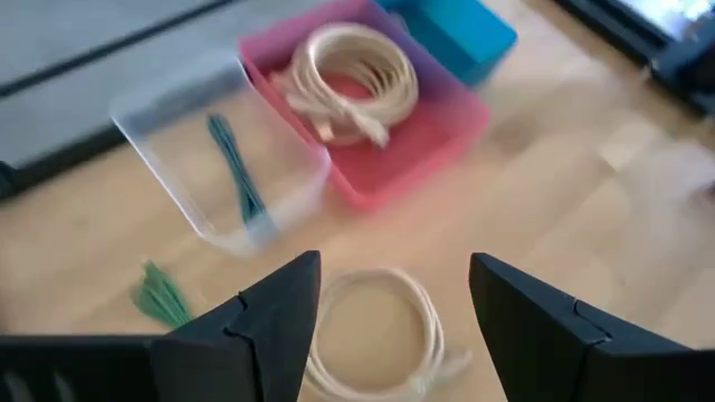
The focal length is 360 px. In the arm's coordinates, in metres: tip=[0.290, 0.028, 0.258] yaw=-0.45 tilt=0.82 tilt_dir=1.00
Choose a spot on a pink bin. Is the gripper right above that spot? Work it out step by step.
Pink bin: at (375, 173)
Spot straight below the gripper: (337, 347)
Gap right in the picture ≈ 0.041 m
Gap up in the picture ≈ 0.194 m
Picture right, in the arm's axes = (cos(yaw), sin(yaw)) = (cos(-0.45), sin(-0.45)) = (0.900, -0.435)
Picture up, in the arm's axes = (-sin(yaw), cos(yaw)) = (0.435, 0.900)
Move = gap right × picture right + gap up × picture up = 0.041 × (0.900, -0.435) + 0.194 × (0.435, 0.900) = (0.121, 0.157) m
Target = tip + move = (0.290, 0.028) + (0.121, 0.157) = (0.411, 0.185) m
Distance to move = √(0.121² + 0.157²) = 0.198 m
Lined up (within 0.02 m)? 0.198 ≥ 0.02, so no
